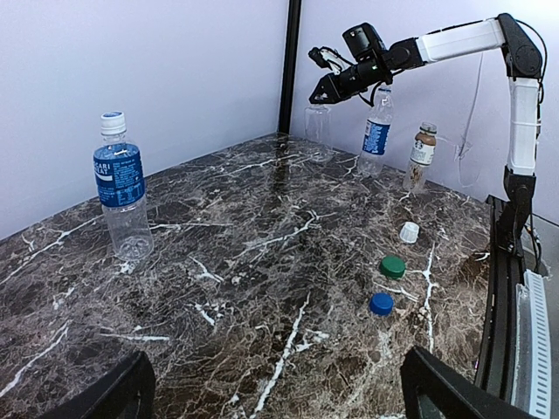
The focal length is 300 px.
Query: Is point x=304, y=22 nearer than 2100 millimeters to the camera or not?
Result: Yes
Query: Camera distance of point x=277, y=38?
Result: That's 868 millimeters.
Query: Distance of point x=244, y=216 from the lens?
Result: 527 millimeters from the camera.
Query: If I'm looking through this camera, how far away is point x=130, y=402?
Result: About 74 millimeters.
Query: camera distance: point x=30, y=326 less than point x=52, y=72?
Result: Yes
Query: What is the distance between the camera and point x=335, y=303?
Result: It's 365 millimeters away.
